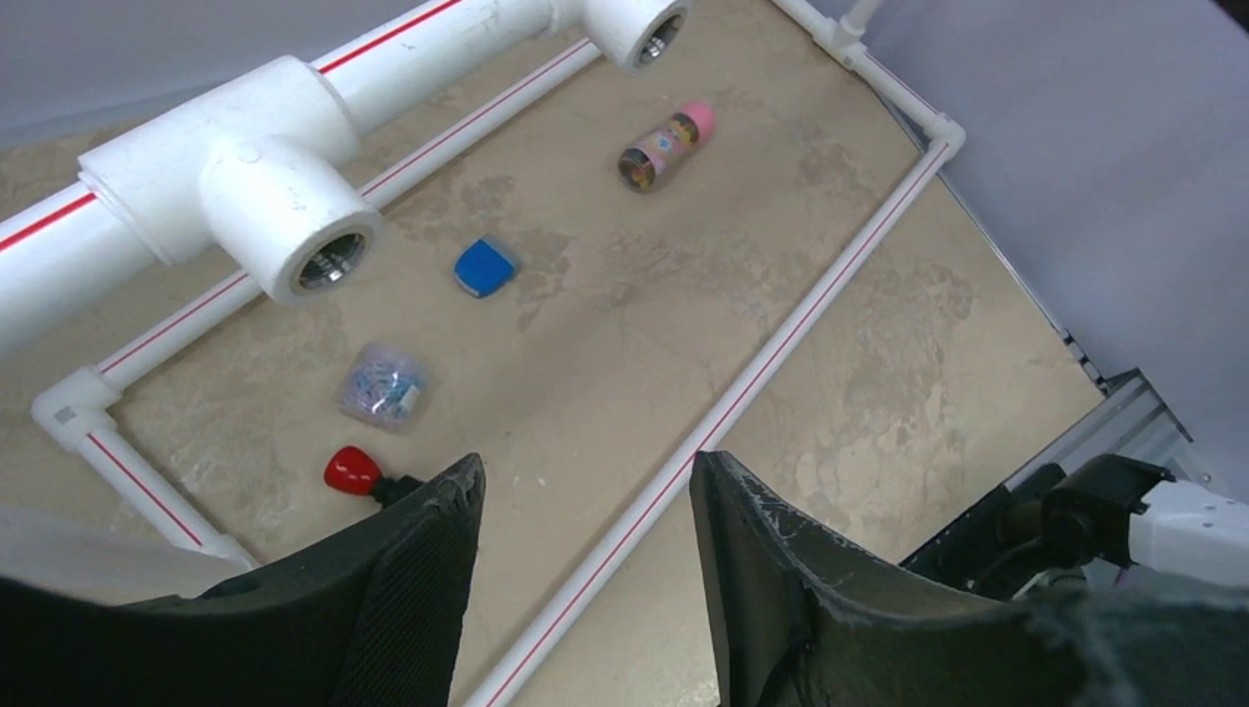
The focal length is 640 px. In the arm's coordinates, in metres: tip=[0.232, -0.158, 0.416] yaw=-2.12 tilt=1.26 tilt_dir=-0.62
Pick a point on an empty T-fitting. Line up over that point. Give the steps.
Empty T-fitting: at (287, 221)
Where the gripper would land: (506, 588)
Error right in the image ~ -0.082 m
Error up in the image ~ 0.060 m
Image right, in the arm's axes = (cos(yaw), sin(yaw)) = (cos(-2.12), sin(-2.12)) = (-0.522, -0.853)
Image up, in the arm's axes = (-sin(yaw), cos(yaw)) = (0.853, -0.522)
Move = error right * image right + error up * image up = -0.082 * (-0.522, -0.853) + 0.060 * (0.853, -0.522) = (0.094, 0.039) m
Target = tip + move = (0.232, -0.158) + (0.094, 0.039) = (0.326, -0.119) m
Distance to move = sqrt(0.094**2 + 0.039**2) = 0.102 m
Lined up before moving (within 0.02 m)? 0.102 >= 0.02, so no
